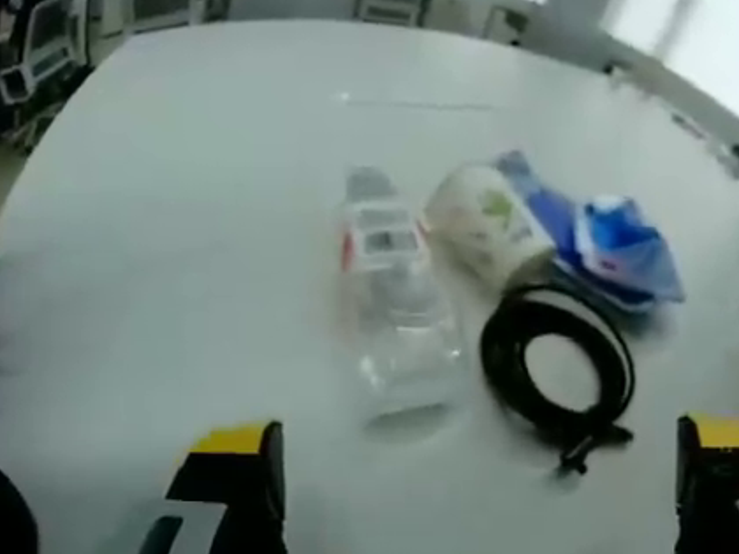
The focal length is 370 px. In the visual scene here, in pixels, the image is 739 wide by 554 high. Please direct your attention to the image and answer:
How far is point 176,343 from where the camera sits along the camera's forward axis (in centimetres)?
20.3

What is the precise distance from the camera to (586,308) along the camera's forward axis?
261 millimetres

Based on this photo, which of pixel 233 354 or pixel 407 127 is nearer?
pixel 233 354

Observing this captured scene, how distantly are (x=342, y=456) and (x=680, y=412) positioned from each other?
0.801 feet

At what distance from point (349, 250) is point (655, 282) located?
0.23 meters

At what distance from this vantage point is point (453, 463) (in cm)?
17.5

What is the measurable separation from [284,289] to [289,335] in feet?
0.12

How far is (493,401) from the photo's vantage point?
7.93 inches

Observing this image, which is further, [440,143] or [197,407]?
[440,143]

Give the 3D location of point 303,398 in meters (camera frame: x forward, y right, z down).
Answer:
(0.194, -0.038, 0.064)

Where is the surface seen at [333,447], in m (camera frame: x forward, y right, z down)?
(0.177, -0.022, 0.086)

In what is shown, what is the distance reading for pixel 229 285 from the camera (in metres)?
0.24

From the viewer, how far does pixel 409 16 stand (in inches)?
103.77

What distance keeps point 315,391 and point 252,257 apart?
0.354 ft

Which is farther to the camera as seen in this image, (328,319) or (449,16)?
(449,16)

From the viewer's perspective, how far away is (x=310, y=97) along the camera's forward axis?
44.9cm

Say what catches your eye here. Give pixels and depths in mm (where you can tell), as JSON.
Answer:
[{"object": "blue plastic packet", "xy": [616, 248]}, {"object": "white tabletop", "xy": [187, 220], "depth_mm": 271}, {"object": "pale paper cup", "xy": [488, 225], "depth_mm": 234}, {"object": "clear plastic bottle", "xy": [391, 296]}, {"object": "coiled black cable", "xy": [558, 361]}]

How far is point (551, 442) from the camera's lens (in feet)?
0.60
